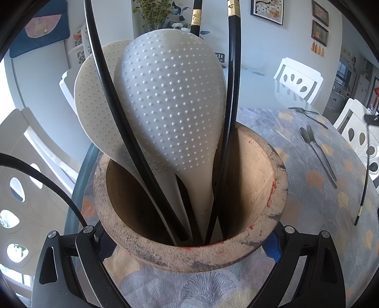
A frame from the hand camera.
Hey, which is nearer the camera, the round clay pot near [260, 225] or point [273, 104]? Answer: Closer: the round clay pot near [260, 225]
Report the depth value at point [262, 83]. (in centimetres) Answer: Roughly 56.3 cm.
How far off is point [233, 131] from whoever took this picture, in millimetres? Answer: Close to 81 mm.
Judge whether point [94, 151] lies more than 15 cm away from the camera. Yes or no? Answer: yes
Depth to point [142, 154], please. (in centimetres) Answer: 7.2 cm or so.
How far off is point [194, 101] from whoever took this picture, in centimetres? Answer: The depth is 6.6 cm.
